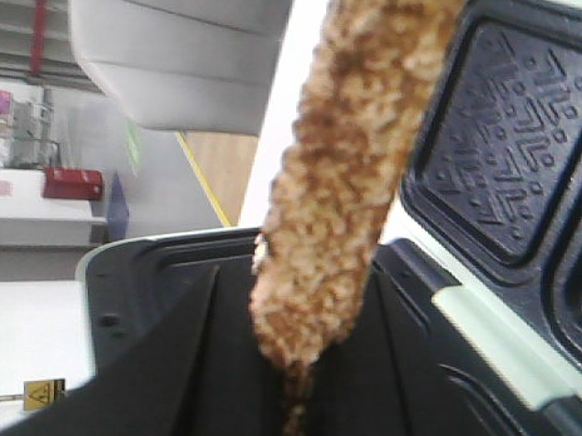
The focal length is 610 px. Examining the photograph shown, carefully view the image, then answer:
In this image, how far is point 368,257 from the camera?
0.086 meters

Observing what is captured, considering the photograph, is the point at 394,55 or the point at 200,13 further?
the point at 200,13

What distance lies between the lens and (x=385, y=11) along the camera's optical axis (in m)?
0.071

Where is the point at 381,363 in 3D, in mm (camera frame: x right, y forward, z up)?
(13, 88, -20)

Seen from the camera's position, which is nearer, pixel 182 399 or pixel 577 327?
pixel 182 399

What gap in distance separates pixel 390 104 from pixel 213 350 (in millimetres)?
44

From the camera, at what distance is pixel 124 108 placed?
4.180ft

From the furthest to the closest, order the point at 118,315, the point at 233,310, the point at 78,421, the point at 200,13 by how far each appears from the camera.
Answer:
the point at 200,13 > the point at 118,315 > the point at 233,310 > the point at 78,421

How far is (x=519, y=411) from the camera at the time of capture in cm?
25.7

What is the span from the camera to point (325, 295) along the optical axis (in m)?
0.086

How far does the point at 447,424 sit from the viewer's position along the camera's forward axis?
0.253 ft

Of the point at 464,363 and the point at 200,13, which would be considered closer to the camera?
the point at 464,363

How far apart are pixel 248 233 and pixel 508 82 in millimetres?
164

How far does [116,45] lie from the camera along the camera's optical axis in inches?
51.13

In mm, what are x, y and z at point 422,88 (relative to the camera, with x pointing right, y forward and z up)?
(16, 75, 16)

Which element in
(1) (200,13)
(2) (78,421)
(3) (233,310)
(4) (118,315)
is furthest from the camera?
(1) (200,13)

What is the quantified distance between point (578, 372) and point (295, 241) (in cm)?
22.3

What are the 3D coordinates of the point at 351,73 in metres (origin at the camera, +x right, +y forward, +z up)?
(0.007, 0.074, 0.018)

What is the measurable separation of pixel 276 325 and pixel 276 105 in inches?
24.23

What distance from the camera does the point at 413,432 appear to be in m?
0.075

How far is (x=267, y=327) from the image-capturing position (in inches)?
3.55

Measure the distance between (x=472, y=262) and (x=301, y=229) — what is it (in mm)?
253
